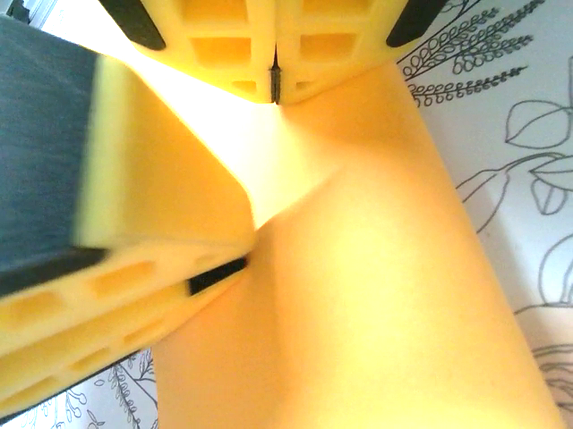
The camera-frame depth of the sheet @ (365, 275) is 3 inches.
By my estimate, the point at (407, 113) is 3 inches from the camera.
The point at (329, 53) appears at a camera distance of 3 inches.
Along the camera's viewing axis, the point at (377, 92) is 3 inches out.
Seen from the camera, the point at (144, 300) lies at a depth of 3 inches.
